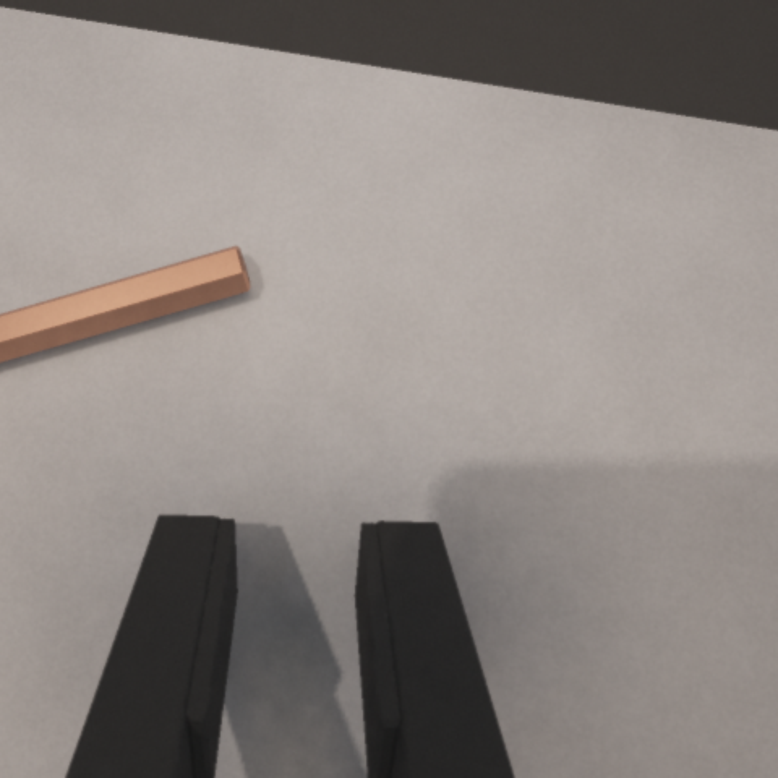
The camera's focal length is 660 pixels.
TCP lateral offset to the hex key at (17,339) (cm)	4.4 left
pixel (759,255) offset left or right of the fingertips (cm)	7.0 right
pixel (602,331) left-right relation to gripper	right
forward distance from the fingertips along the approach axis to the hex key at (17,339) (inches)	0.9
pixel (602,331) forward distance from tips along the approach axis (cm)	2.6
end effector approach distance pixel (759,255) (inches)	1.3
